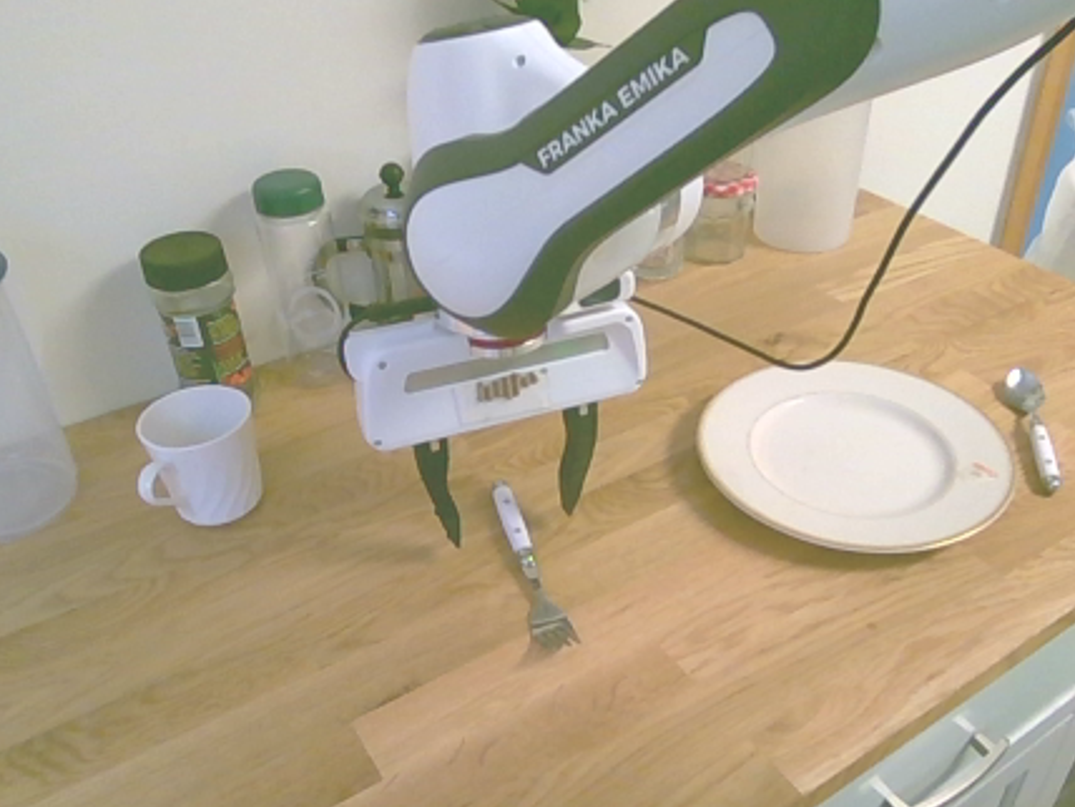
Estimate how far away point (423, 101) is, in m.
0.55
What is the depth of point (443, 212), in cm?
45.7
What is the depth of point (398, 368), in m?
0.62
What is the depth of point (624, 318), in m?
0.66
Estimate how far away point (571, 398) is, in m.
0.68
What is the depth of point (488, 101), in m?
0.54
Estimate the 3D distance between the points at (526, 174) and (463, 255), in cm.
5.0
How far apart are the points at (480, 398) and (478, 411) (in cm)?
0.9
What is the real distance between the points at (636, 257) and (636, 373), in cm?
17.8
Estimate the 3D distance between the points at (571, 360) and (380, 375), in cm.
12.9
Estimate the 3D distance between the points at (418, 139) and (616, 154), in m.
0.20
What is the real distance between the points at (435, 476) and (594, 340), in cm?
14.4
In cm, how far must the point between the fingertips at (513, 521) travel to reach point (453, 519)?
5.4
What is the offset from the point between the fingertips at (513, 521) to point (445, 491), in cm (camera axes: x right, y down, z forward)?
-4.4, -2.5, -5.0
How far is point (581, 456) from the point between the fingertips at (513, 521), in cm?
7.4
